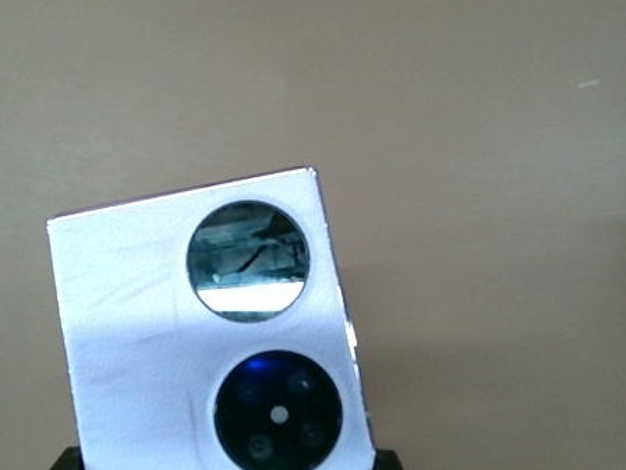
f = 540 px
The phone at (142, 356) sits 5.2 inches from the camera.
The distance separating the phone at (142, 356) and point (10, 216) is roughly 7.7 inches.
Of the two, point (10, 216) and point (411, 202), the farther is point (411, 202).
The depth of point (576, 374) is 13.5 inches.
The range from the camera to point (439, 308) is 12.9 inches.
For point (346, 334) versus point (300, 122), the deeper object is point (300, 122).
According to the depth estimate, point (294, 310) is 5.4 inches from the camera.
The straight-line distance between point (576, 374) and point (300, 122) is 9.1 inches.
